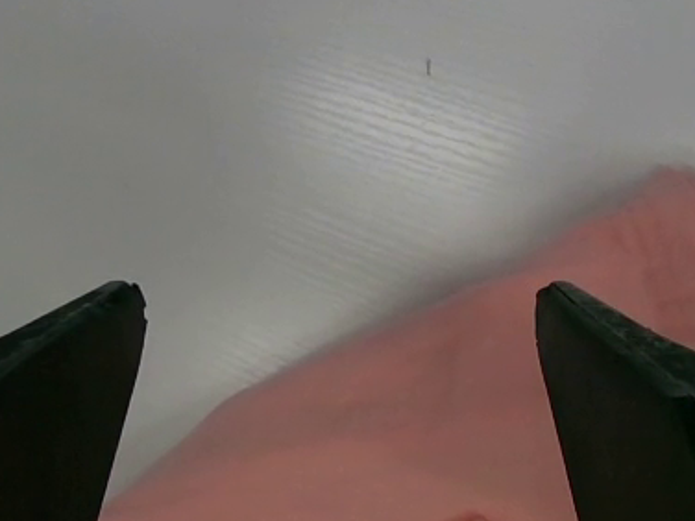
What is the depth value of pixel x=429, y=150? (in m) 0.313
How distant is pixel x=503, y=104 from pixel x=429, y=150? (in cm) 3.7
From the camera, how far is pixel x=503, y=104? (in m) 0.304
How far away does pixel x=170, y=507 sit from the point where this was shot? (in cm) 31.9
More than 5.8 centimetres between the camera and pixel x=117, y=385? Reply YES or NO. YES.
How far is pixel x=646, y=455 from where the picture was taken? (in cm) 9.2
